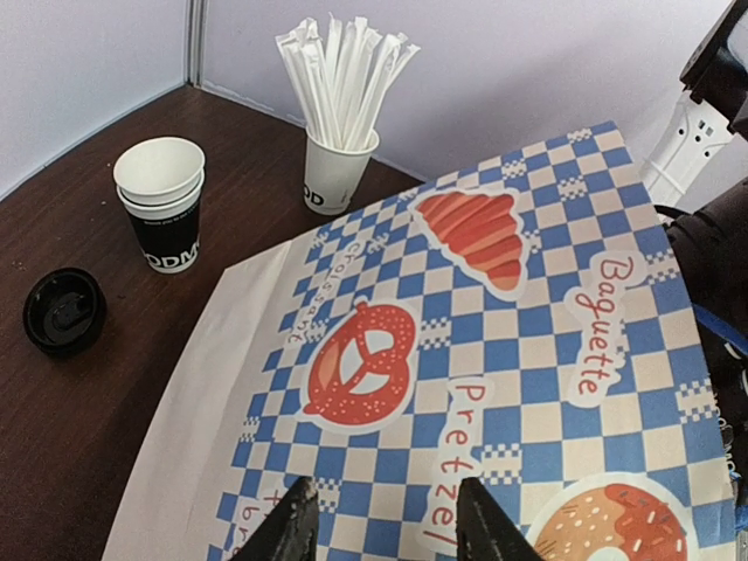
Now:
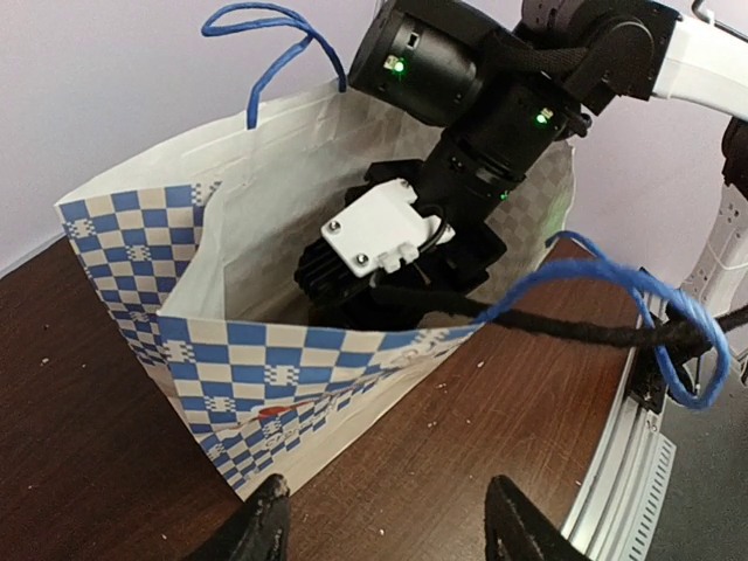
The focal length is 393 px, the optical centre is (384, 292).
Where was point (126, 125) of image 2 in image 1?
out of view
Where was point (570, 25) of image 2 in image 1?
moved
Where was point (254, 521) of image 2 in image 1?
on the gripper
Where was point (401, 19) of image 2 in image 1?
moved
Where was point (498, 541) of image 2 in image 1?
on the gripper
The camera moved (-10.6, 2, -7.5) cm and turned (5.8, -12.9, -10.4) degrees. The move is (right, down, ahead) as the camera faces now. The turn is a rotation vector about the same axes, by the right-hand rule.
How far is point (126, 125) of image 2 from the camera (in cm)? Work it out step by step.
Same point in image 1: out of view, so can't triangulate
Depth by eye ≈ 44.1 cm
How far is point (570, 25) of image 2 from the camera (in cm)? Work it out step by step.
Same point in image 1: it moved, so can't triangulate
Depth by eye ≈ 14.7 cm
